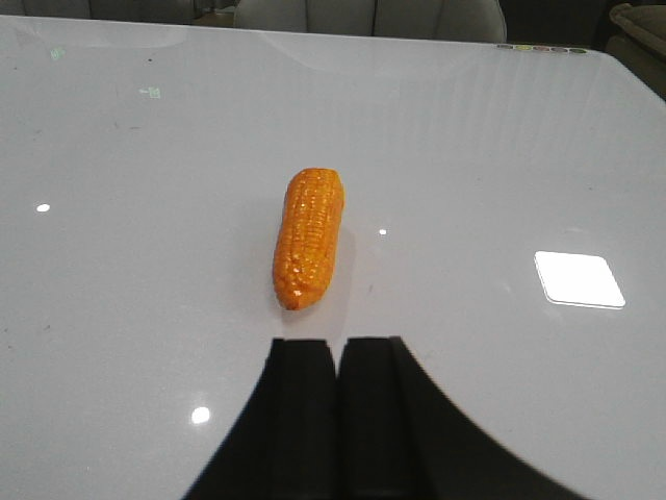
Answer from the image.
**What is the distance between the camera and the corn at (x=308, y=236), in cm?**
32.9

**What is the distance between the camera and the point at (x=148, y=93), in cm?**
61.1

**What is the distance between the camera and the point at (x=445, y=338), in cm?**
31.7

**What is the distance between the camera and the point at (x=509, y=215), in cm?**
43.0

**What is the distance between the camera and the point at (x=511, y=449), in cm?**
25.7

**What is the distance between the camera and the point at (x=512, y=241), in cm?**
40.0

